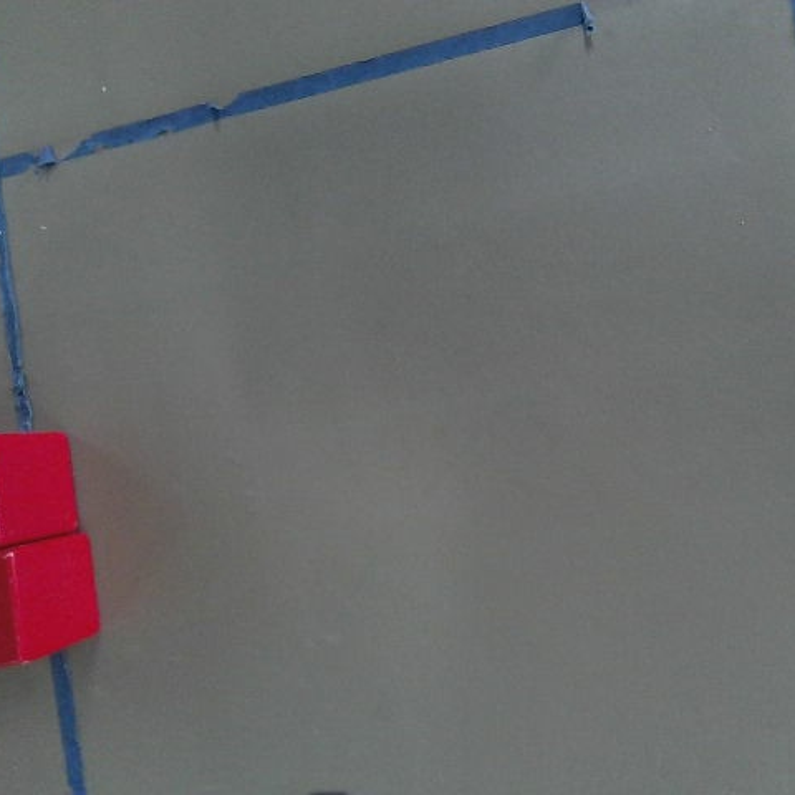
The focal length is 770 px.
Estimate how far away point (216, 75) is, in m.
0.369
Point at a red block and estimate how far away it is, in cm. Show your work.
Pixel: (37, 587)
Endpoints: (28, 544), (41, 656)
Span in pixels = √((41 − 28)² + (656 − 544)²) = 113 px
Physical span ≈ 4.9 cm
Distance from the camera = focal length × physical span ÷ span in pixels = 770 × 4.9 ÷ 113 = 33.4 cm
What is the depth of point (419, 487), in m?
0.349
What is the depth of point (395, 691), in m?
0.349
